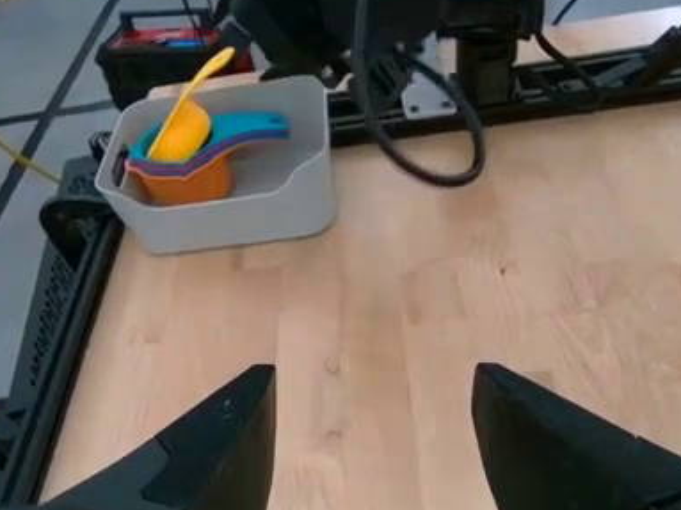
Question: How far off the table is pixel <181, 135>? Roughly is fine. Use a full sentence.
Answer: Measured up from the table, pixel <181, 135> is at 80 millimeters.

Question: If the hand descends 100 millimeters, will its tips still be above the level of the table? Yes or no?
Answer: Yes.

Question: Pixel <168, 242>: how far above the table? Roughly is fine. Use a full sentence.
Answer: Measured up from the table, pixel <168, 242> is at 18 millimeters.

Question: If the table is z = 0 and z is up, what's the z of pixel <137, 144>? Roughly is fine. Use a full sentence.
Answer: Measured up from the table, pixel <137, 144> is at 69 millimeters.

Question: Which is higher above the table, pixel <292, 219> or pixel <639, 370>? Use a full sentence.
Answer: The one that's higher is pixel <292, 219>.

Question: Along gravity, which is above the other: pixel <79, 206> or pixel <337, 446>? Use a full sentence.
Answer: The one that's higher is pixel <79, 206>.

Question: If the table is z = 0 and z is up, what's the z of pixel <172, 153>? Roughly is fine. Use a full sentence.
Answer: Relative to the table, the height of pixel <172, 153> is 71 millimeters.

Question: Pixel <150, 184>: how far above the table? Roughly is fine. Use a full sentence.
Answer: Relative to the table, the height of pixel <150, 184> is 50 millimeters.

